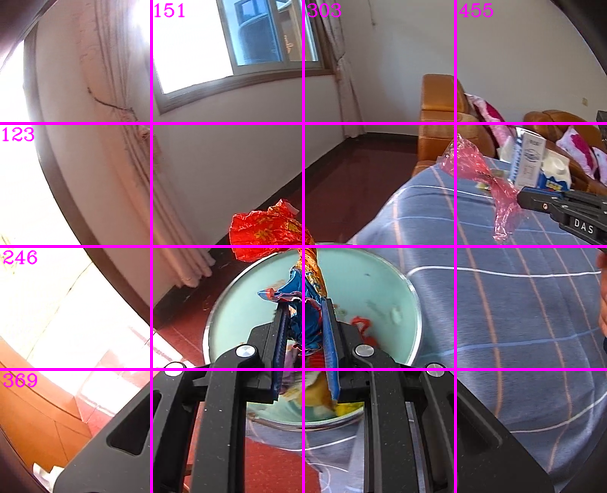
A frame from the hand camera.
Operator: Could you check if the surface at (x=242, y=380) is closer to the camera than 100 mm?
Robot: yep
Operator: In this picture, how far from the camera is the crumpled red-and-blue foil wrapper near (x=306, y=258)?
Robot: Looking through the camera, the crumpled red-and-blue foil wrapper near (x=306, y=258) is about 169 mm away.
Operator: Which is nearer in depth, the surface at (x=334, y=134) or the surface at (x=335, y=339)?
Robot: Measured from the camera, the closer of the surface at (x=334, y=134) and the surface at (x=335, y=339) is the surface at (x=335, y=339).
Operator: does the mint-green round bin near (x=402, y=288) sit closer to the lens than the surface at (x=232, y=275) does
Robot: yep
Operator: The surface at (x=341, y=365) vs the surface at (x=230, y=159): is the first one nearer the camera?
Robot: yep
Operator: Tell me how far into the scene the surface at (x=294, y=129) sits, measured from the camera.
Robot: As far as I can tell, the surface at (x=294, y=129) is 1605 mm from the camera.
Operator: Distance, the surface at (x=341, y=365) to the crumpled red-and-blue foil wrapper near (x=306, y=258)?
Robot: Measured point to point, the surface at (x=341, y=365) and the crumpled red-and-blue foil wrapper near (x=306, y=258) are 102 mm apart.
